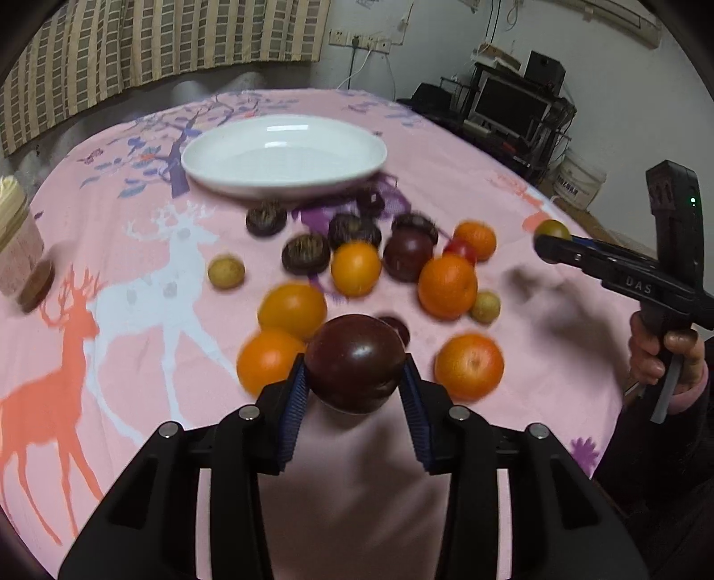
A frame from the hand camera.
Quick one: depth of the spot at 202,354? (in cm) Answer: 14.8 centimetres.
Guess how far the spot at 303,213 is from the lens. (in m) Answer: 0.253 metres.
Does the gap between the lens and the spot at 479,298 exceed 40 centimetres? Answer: No.
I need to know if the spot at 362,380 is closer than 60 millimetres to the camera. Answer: No.
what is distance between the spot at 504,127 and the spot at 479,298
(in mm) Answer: 1552 millimetres.
